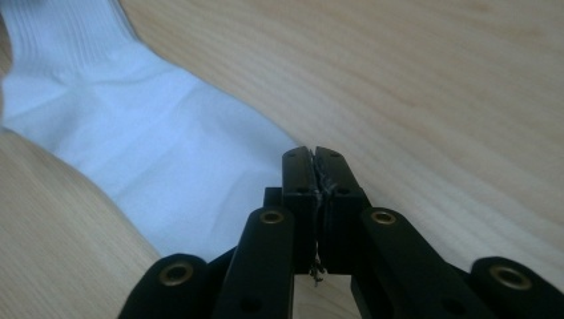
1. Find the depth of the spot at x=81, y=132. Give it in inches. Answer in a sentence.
I'd estimate 7.0 in.
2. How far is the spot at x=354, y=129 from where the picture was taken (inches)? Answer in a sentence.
I'd estimate 6.9 in.
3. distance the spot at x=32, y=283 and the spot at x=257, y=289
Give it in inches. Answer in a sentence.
My estimate is 6.6 in.
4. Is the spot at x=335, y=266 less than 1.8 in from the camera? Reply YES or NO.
NO
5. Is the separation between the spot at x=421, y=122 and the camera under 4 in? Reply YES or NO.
NO
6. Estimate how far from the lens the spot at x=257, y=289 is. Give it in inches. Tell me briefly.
Estimated at 2.1 in.
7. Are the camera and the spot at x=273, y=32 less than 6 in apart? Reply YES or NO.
NO
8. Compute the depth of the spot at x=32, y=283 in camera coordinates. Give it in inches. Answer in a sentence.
I'd estimate 6.0 in.
